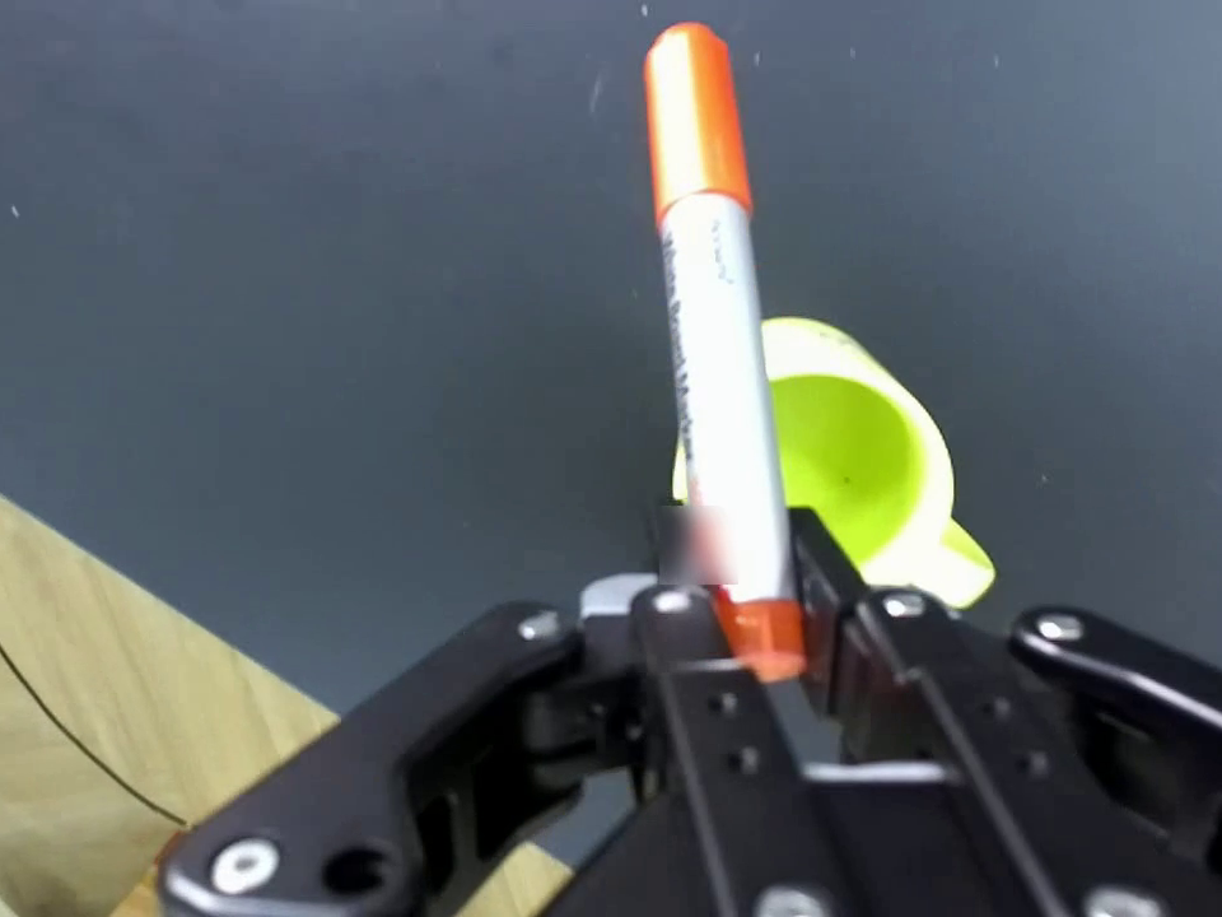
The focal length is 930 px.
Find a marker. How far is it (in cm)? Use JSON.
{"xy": [698, 157], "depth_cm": 18.6}
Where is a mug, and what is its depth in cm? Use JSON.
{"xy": [890, 533], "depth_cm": 31.0}
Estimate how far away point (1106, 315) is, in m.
0.36
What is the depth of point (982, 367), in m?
0.37
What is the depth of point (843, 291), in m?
0.37
